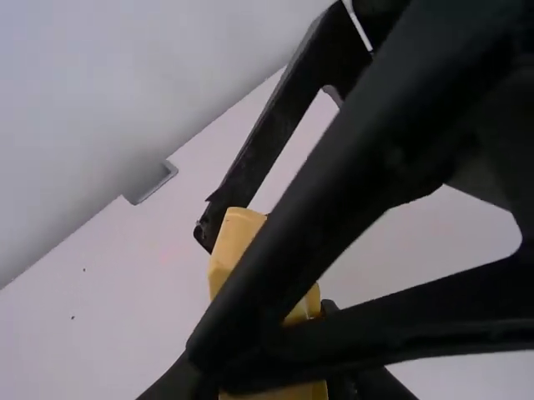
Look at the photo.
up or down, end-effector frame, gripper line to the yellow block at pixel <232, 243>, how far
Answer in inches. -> 1.4 inches up
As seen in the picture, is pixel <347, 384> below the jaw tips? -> yes
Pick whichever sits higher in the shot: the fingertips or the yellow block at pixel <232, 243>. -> the yellow block at pixel <232, 243>
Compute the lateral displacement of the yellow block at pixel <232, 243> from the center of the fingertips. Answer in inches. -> 0.4 inches to the left
